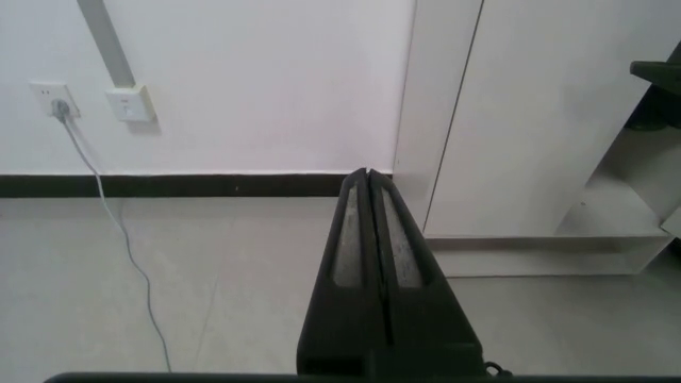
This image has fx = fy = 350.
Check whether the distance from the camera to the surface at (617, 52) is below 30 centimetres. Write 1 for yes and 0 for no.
0

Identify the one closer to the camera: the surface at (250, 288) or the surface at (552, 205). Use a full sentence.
Looking at the surface at (250, 288) and the surface at (552, 205), what sits nearer the lens is the surface at (552, 205).

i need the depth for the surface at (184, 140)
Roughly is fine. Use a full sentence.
Relative to the camera, the surface at (184, 140) sits at a depth of 80 centimetres.

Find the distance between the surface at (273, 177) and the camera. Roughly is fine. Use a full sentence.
The camera's distance to the surface at (273, 177) comes out to 87 centimetres.

